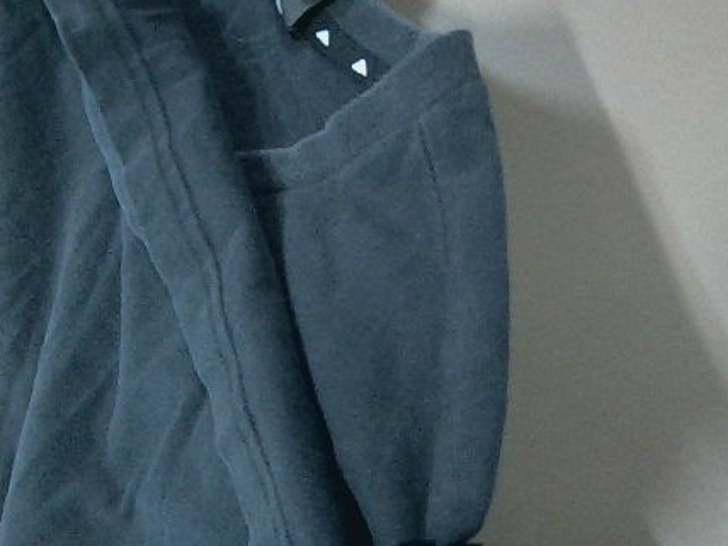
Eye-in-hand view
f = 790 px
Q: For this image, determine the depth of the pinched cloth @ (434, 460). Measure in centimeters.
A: 16.2 centimeters
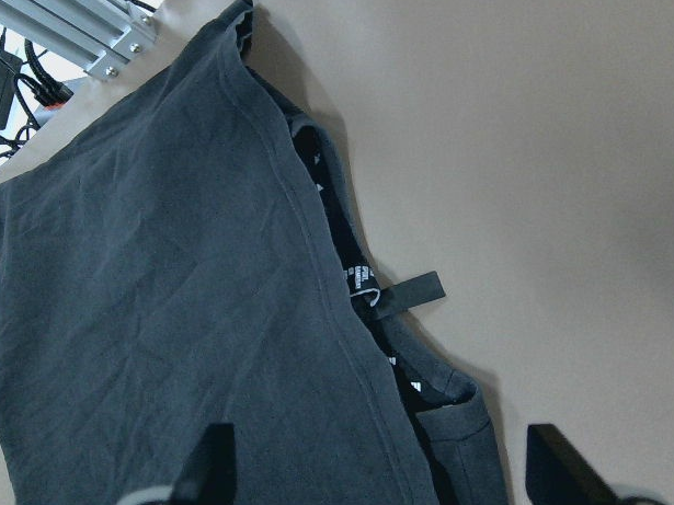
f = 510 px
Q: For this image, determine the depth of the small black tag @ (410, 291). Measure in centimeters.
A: 28.4 centimeters
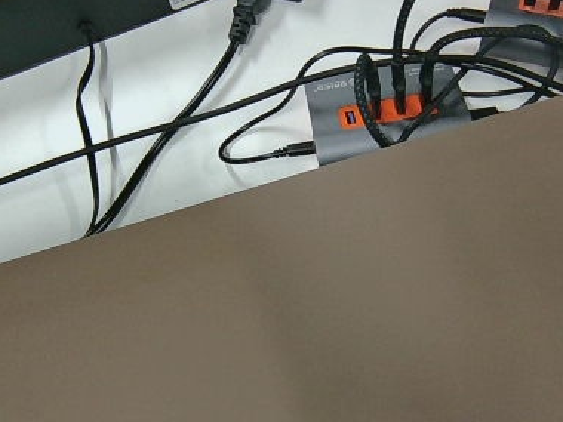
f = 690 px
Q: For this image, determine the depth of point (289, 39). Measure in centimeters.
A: 48.0 centimeters
